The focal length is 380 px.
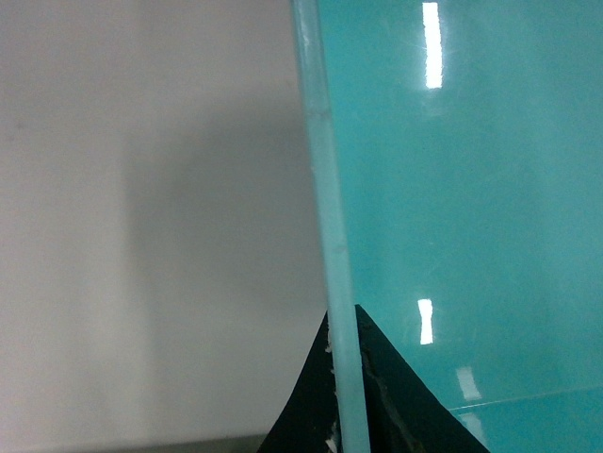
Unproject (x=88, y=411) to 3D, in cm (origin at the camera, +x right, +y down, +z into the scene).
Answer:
(-12.3, 9.7, 20.8)

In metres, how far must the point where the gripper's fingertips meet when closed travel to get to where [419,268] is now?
0.068

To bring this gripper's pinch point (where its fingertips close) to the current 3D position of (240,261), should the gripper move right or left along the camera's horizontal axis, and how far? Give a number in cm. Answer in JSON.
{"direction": "left", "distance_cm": 4.9}

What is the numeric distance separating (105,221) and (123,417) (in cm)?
11.0

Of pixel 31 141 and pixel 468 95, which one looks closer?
pixel 468 95

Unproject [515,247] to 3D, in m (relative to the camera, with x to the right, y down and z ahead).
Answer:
(0.086, 0.005, 0.160)

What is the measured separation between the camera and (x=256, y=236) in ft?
0.723

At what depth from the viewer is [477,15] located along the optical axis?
16.3cm

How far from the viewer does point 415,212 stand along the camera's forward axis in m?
0.159

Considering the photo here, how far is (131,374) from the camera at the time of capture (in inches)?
8.33

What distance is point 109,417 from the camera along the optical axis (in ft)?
0.685

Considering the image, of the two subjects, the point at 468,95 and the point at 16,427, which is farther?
the point at 16,427

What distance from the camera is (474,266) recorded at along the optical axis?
0.520ft

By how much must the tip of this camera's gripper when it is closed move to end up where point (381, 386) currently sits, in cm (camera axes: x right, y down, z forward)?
(0.5, 0.6, -2.8)

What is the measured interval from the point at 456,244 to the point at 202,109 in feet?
0.535

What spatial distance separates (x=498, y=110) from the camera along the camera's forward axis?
0.161 meters

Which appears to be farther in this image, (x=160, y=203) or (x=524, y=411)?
(x=160, y=203)

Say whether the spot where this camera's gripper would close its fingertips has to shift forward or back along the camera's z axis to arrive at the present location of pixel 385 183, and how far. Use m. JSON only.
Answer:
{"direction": "forward", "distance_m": 0.059}

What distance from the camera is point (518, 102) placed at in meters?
0.162

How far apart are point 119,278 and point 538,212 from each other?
21.6 cm

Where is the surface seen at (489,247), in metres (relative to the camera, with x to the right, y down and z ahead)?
(0.075, 0.005, 0.159)

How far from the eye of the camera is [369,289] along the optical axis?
158 mm

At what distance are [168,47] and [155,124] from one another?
4.7cm

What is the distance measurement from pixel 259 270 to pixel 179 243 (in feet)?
0.160

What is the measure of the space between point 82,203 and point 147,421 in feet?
0.424
